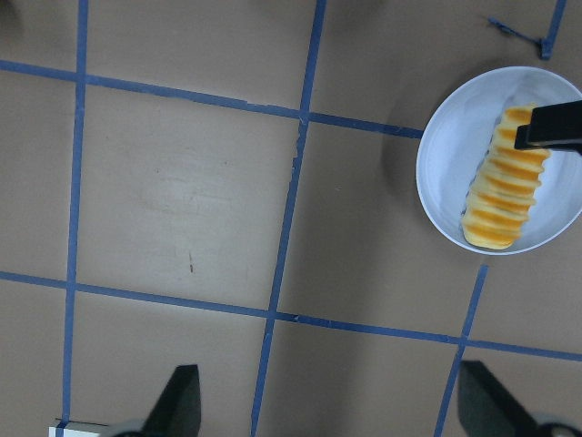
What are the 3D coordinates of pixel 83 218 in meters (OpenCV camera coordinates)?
(-0.248, 0.002, 0.489)

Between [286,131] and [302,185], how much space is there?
0.204ft

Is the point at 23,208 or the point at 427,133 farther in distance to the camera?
the point at 23,208

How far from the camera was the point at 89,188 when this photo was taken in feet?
1.570

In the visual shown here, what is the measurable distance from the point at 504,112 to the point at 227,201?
1.046ft

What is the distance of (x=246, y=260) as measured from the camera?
0.507 m

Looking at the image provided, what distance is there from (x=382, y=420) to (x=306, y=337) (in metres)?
0.165

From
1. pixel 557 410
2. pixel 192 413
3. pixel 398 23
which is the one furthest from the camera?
pixel 557 410

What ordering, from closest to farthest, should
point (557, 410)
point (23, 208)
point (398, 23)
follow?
1. point (398, 23)
2. point (23, 208)
3. point (557, 410)

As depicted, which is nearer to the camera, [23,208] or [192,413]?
[192,413]

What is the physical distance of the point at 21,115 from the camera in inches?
17.88

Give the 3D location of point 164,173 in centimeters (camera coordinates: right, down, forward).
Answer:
(-15.0, -4.9, 47.5)

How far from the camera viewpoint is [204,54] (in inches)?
17.28

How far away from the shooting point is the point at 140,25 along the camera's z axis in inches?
16.93

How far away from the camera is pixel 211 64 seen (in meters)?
0.442

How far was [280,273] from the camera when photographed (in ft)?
1.683

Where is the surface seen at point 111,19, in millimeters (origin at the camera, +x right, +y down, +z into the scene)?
(-189, -200, 428)

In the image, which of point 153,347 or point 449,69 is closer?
point 449,69

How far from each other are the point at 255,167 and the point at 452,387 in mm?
386

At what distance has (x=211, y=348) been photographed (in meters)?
0.541

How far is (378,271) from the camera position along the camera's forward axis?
51.6 centimetres

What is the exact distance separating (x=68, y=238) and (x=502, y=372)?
22.54 inches

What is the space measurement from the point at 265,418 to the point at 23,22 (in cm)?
54.5
